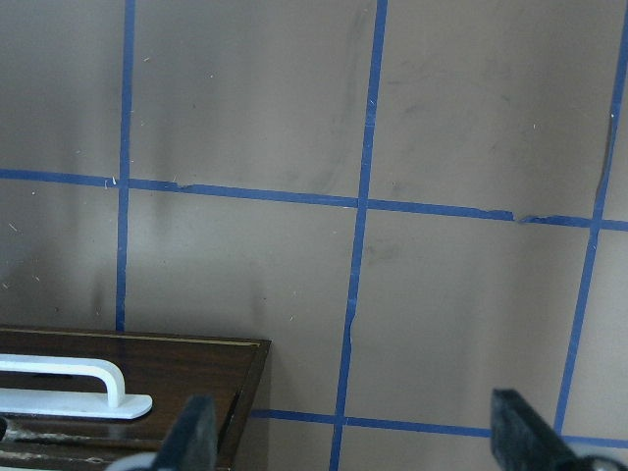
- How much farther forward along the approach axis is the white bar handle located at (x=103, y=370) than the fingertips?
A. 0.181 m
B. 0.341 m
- A
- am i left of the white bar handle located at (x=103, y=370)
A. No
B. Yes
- A
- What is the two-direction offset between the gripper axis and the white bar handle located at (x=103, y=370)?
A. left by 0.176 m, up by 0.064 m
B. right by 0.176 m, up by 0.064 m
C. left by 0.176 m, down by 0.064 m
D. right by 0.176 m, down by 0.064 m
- C
